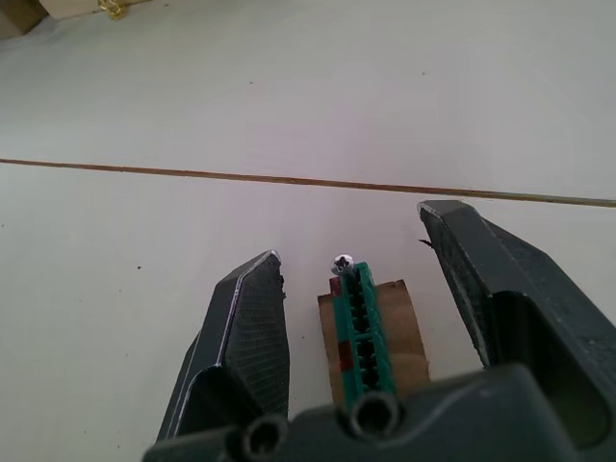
estimated 3D distance, the brown block at pixel (403,332) to the spot at (280,223) (cm): 6.5
estimated 3D distance, the spot at (399,301) to the spot at (326,165) (cm): 7.3
estimated 3D distance, the spot at (354,354) to the spot at (397,285) (cm): 2.5
estimated 3D distance, the spot at (337,386) to the spot at (396,199) (cm): 7.0
